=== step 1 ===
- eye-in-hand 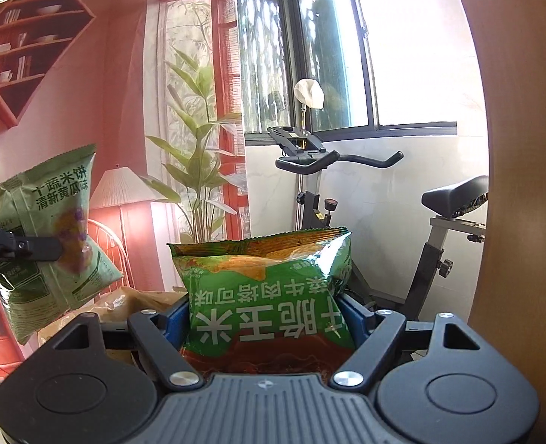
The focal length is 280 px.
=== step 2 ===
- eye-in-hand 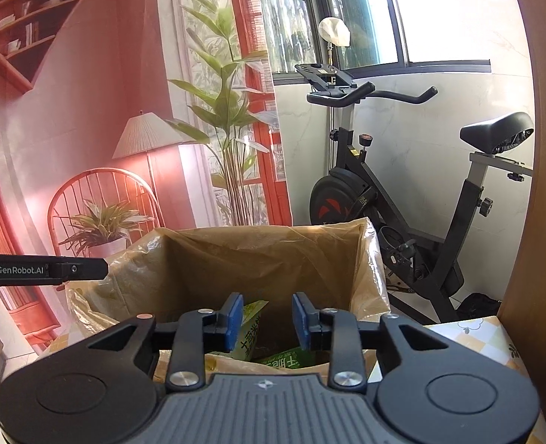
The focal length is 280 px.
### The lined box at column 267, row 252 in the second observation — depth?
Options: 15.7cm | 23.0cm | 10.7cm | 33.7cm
33.7cm

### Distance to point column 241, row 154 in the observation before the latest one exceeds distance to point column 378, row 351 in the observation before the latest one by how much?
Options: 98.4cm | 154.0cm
98.4cm

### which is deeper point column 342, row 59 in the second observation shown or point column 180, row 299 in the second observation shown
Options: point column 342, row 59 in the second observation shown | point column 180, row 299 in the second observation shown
point column 342, row 59 in the second observation shown

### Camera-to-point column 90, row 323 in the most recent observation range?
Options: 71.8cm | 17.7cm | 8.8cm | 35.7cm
17.7cm

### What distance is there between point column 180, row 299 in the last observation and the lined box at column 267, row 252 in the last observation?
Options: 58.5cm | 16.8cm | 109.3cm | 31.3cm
16.8cm

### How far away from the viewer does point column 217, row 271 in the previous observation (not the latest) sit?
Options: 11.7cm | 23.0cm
11.7cm

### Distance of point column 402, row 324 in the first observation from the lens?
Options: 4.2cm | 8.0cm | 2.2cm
8.0cm

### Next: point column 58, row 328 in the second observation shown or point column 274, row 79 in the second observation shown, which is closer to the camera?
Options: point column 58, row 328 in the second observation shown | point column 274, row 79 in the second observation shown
point column 58, row 328 in the second observation shown

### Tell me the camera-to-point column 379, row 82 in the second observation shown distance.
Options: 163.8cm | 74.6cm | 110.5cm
110.5cm

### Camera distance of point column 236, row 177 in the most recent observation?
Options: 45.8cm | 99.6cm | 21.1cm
99.6cm

